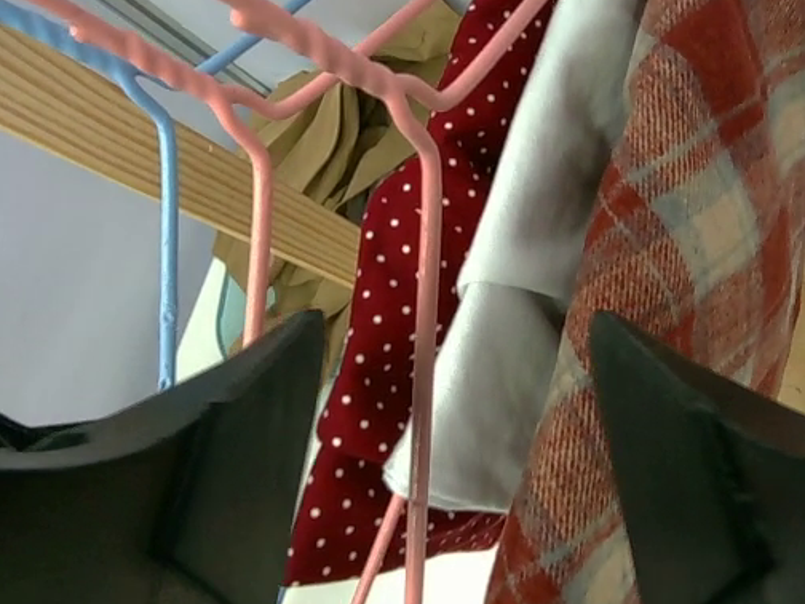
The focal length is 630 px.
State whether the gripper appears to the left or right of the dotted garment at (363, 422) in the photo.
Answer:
Right.
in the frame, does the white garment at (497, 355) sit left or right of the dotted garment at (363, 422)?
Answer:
Right.
